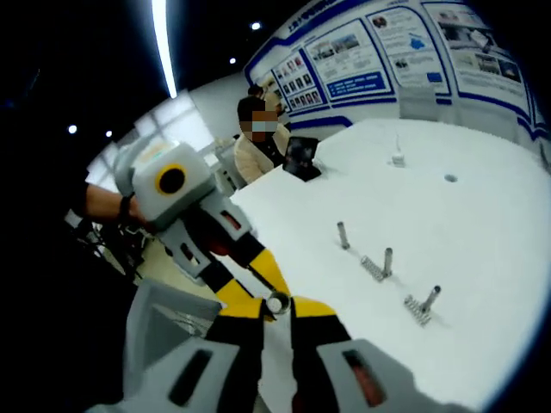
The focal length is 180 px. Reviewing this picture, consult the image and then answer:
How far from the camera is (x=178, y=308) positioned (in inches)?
10.15

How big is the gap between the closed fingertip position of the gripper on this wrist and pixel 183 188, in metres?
0.12

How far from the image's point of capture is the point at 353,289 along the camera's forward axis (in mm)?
244

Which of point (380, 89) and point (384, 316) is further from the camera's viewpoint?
point (380, 89)

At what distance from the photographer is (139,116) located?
2963 millimetres

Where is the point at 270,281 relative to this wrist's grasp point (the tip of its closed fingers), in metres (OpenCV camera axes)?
(-0.010, -0.008, 0.008)

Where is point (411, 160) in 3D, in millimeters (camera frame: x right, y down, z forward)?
(412, -164, 434)

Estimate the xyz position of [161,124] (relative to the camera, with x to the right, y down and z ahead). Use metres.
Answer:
(-2.813, -2.140, 3.302)

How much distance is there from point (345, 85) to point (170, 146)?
272.7 cm

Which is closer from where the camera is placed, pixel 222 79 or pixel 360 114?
pixel 360 114

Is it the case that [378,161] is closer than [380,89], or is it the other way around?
[378,161]

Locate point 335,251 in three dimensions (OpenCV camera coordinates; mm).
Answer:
(106, 72, 320)

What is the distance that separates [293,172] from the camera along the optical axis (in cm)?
67.7

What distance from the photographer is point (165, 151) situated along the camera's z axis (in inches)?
4.48

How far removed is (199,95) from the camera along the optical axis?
3455 mm

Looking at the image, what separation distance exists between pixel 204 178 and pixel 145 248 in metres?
4.13

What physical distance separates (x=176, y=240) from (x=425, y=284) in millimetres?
323

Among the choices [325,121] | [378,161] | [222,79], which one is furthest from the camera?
[222,79]

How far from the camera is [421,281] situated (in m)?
0.19

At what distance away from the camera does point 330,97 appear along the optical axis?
2341 millimetres

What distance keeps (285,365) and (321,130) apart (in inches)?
136.90

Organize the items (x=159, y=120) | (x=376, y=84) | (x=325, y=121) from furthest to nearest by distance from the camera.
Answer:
1. (x=159, y=120)
2. (x=325, y=121)
3. (x=376, y=84)

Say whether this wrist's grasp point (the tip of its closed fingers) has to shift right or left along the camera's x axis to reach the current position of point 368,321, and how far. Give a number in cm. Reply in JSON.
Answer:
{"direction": "right", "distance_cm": 12.0}

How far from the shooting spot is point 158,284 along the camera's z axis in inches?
10.03

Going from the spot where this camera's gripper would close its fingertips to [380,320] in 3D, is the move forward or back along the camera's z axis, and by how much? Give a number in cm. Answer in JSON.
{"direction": "forward", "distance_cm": 5.9}

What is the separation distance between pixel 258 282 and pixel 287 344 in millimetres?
143

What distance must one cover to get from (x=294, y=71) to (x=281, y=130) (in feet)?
8.06
